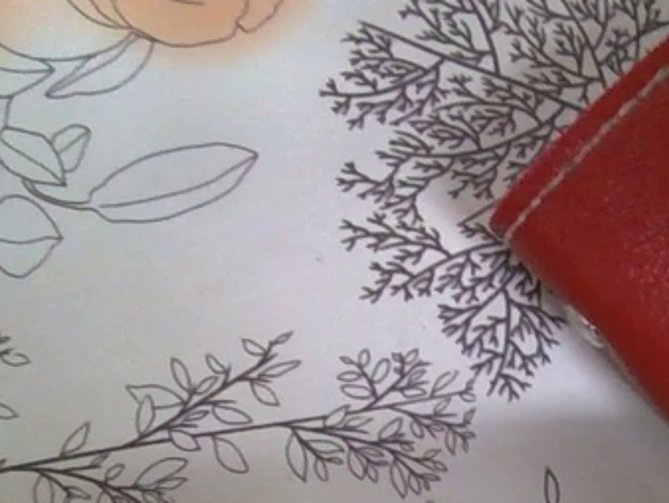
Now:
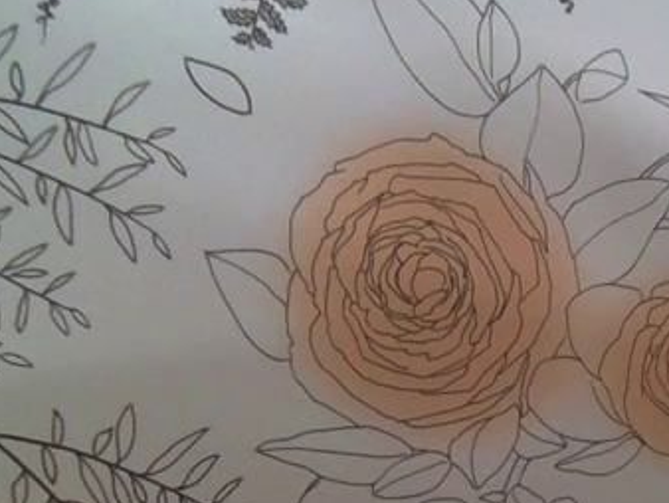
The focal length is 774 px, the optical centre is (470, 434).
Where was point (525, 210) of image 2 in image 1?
out of view
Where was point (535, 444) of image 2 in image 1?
[13, 78]
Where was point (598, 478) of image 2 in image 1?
[107, 94]
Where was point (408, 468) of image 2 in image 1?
out of view
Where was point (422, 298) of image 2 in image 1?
out of view
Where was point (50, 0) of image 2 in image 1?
out of view
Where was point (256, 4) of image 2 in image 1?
out of view
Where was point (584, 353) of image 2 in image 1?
out of view
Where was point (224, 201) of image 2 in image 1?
out of view
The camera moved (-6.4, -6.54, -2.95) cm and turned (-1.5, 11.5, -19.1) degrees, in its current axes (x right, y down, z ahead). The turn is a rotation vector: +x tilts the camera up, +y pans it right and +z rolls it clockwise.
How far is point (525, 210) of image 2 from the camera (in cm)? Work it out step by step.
Same point in image 1: out of view, so can't triangulate
Estimated depth ≈ 10.8 cm
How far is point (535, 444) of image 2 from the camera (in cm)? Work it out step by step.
Same point in image 1: (13, 78)
Lens distortion: small
Corrected for the turn = (13, 78) rotated by (1.5, -11.5, 19.1) degrees = (-55, -177)
Shift in y = -177 − 444 = -621 px
Pixels from centre = -177 − 434 = -611 px
Depth = (focal length × move down − pixels from centre × move ahead) / shift = (774 × (-6.54) − (-611) × (-2.95)) / (-621) = (-5061.96 − 1802.45) / (-621) = -6864.41 / (-621) = 11.1 cm
